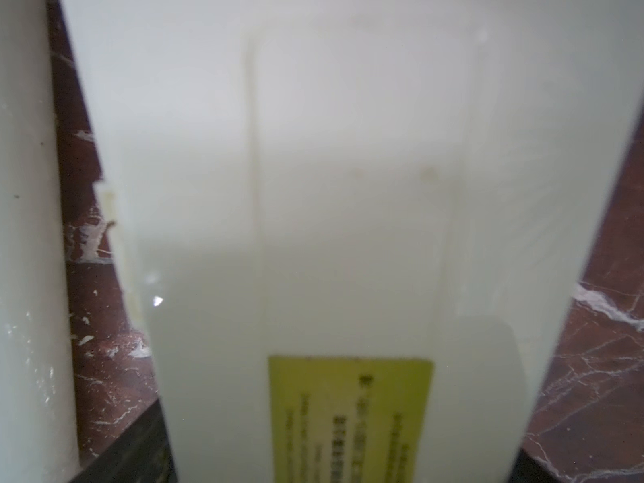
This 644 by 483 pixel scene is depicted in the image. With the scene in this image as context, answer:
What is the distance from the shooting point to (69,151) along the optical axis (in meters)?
0.137

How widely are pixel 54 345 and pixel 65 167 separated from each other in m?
0.088

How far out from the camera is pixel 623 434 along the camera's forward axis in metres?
0.210

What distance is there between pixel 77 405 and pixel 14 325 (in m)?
0.108

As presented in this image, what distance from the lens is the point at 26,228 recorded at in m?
0.113

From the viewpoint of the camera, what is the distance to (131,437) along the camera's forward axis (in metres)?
0.066

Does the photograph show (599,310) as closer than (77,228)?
No

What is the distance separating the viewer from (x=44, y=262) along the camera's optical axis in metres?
0.125

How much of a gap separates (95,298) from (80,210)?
0.052 meters

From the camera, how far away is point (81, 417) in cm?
19.1

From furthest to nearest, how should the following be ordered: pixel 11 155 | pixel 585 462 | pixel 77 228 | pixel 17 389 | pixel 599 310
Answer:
pixel 585 462 > pixel 599 310 > pixel 77 228 > pixel 17 389 > pixel 11 155

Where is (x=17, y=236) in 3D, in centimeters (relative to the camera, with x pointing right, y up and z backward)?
(-13.0, 0.2, -11.0)

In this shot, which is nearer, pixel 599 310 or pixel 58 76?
pixel 58 76

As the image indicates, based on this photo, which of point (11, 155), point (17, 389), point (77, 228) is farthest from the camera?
point (77, 228)

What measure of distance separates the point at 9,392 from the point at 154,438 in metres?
0.121

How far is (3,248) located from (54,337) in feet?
0.182

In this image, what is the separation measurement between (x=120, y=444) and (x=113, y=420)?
180 millimetres

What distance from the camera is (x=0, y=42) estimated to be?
0.092m

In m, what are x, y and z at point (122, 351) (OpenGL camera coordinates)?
(-0.132, -0.068, -0.175)

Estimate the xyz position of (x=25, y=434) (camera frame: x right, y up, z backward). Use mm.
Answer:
(-153, -93, -134)

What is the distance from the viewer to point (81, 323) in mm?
168

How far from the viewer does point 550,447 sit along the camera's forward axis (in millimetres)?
212
